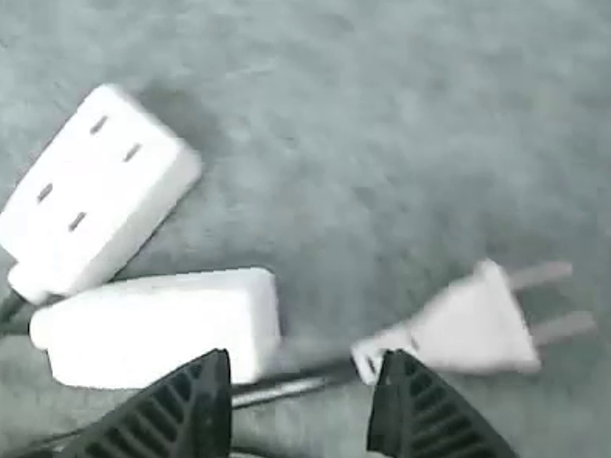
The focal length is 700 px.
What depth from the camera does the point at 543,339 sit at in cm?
16.7

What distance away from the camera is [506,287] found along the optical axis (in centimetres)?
16.4

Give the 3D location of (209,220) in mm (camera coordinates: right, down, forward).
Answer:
(-26, -2, 187)

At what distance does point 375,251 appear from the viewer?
178 mm

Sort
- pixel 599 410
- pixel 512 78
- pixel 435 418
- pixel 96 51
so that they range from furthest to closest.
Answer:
pixel 96 51 > pixel 512 78 > pixel 599 410 > pixel 435 418

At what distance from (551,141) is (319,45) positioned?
66 millimetres

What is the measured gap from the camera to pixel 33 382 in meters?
0.184

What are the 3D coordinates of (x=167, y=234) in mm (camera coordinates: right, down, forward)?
(-37, 1, 189)

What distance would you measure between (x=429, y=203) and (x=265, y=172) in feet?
0.145

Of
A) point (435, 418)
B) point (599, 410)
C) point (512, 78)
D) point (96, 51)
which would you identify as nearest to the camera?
point (435, 418)

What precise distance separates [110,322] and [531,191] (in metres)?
0.108

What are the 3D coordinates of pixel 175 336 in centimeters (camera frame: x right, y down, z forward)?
(-3.1, 2.5, 16.2)

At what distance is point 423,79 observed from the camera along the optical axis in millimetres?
187

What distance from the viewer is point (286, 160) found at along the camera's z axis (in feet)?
0.616

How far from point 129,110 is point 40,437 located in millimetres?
88

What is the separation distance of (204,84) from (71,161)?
4.3cm

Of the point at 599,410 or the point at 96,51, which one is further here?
the point at 96,51

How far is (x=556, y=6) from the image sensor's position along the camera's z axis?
0.611 ft

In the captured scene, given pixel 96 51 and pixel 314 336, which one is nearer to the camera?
pixel 314 336

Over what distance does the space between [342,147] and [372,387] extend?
0.206 feet

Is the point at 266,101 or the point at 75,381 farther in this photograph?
the point at 266,101

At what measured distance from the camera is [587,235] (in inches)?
6.74

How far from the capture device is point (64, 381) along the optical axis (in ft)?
0.561
